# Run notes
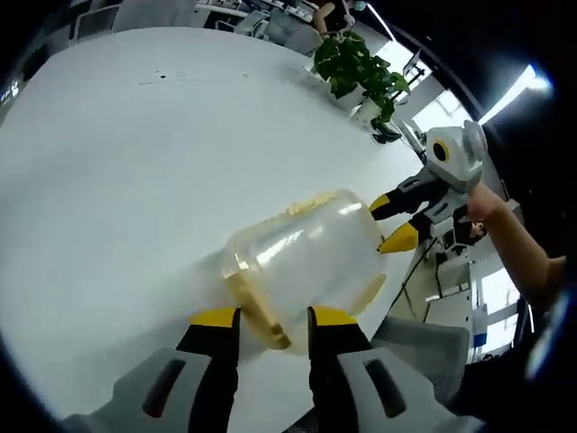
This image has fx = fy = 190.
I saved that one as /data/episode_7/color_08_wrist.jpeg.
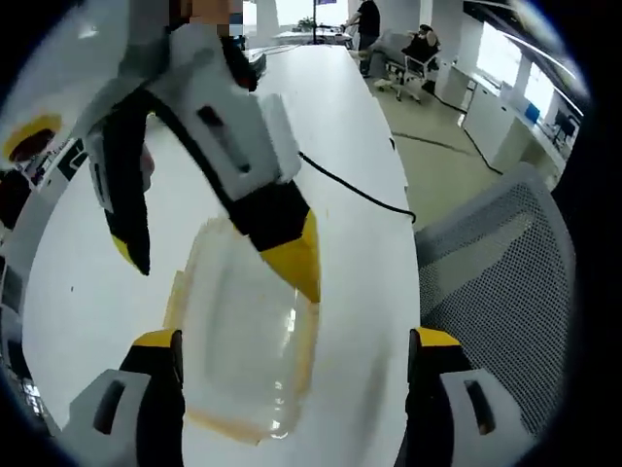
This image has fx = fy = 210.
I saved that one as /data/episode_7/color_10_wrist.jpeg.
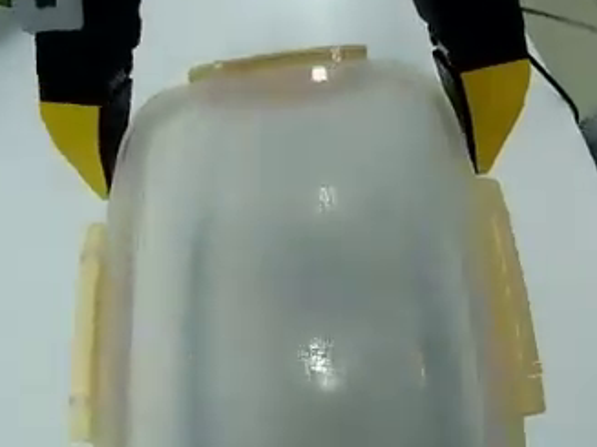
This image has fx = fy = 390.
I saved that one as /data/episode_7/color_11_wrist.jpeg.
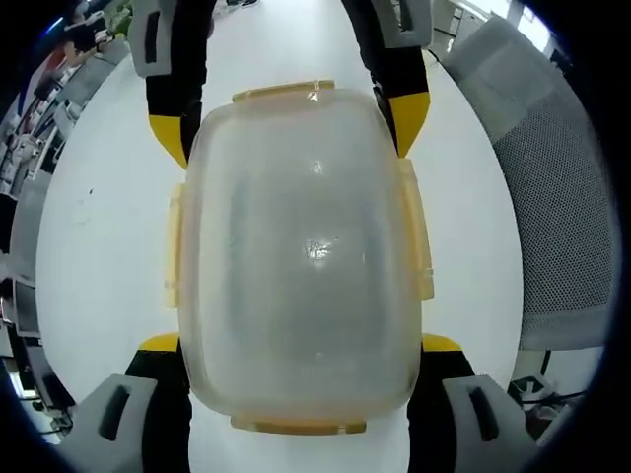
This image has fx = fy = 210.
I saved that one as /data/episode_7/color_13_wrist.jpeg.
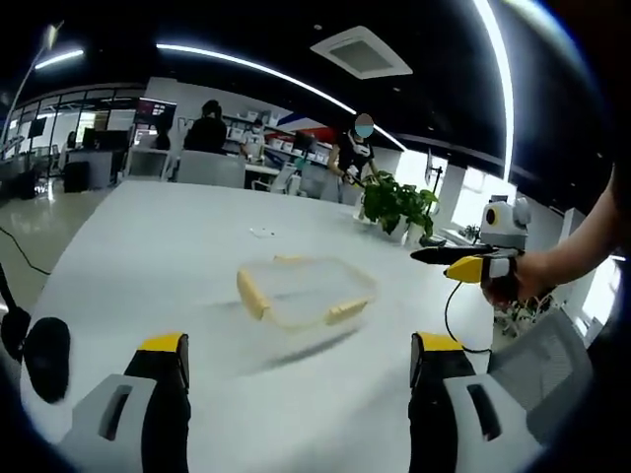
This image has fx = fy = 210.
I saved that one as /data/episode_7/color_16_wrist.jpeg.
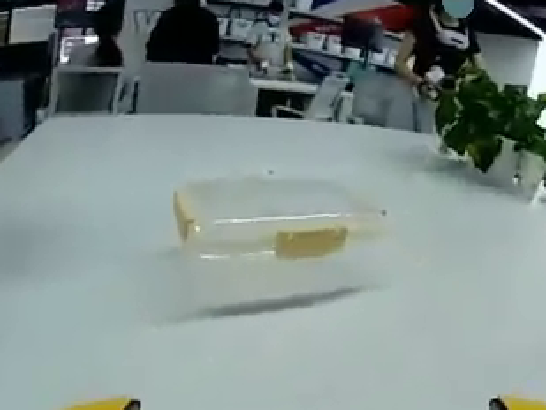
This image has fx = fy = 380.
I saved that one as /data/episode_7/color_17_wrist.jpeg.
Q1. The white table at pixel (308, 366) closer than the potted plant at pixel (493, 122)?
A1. yes

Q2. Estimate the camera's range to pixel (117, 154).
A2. 68.0 cm

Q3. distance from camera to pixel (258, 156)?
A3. 75.8 cm

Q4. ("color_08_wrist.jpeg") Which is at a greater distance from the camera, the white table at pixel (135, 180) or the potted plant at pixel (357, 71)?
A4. the potted plant

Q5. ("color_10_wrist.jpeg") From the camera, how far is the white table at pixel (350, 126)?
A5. 36.0 cm

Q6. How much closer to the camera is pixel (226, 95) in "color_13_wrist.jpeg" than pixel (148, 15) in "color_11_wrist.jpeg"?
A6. 10.3 cm

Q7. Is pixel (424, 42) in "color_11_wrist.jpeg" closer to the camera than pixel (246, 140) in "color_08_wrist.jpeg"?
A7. yes

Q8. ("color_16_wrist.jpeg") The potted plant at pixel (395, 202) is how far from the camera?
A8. 78.6 cm

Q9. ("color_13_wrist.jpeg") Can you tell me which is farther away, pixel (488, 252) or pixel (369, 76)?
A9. pixel (369, 76)

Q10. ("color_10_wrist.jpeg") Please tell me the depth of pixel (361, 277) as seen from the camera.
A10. 21.7 cm

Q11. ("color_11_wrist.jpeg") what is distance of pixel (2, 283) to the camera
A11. 19.1 cm

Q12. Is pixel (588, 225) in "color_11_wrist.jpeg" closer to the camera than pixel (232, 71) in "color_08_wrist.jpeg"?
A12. yes

